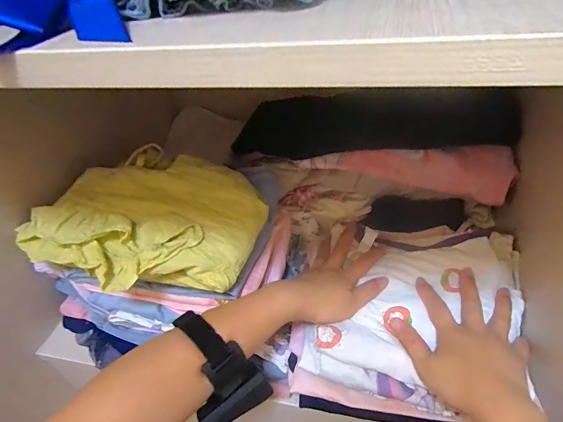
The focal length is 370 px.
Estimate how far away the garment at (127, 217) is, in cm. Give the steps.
Opposite edges: (31, 209), (237, 277)
True size ≈ 24.6 cm
Apparent size = sqrt((237 - 31)^2 + (277 - 209)^2) = 217 px
Distance = focal length * true size / apparent size = 370 * 24.6 / 217 = 41.9 cm
